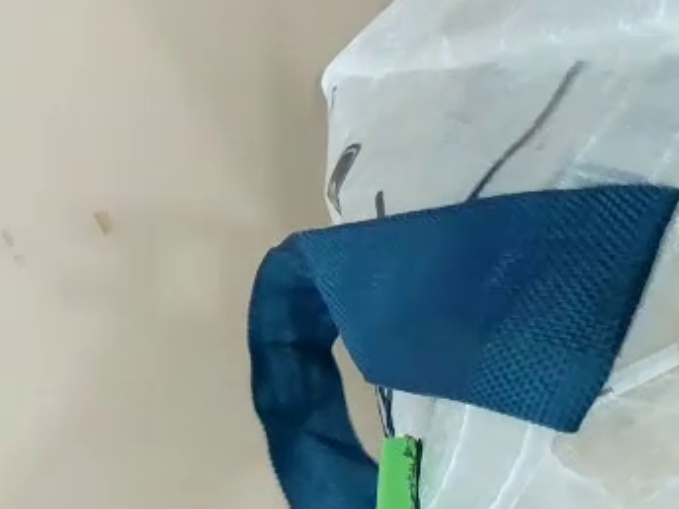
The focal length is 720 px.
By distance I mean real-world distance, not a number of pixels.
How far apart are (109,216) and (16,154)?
67 millimetres

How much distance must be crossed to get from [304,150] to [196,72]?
76mm

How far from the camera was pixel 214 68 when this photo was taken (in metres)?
0.388

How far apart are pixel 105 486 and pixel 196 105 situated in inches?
8.65

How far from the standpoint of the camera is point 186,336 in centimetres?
38.8

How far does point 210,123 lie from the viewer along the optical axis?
38.9 centimetres

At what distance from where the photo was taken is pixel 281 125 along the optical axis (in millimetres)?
391

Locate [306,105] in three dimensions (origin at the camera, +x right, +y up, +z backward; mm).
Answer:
(-19, 82, -391)

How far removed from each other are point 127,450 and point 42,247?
0.123m

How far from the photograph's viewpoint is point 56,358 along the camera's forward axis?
0.381 meters

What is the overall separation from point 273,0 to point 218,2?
0.031 metres

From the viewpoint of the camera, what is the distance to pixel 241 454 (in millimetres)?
388

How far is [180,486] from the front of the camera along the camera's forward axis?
38.5cm

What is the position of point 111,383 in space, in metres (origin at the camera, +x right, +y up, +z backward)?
(-0.129, -0.071, -0.384)

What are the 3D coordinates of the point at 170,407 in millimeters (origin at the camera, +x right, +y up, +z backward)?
(-95, -84, -386)

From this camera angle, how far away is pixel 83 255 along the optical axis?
38.4cm

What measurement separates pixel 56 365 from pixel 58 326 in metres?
0.022

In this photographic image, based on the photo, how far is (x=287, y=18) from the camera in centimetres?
38.9
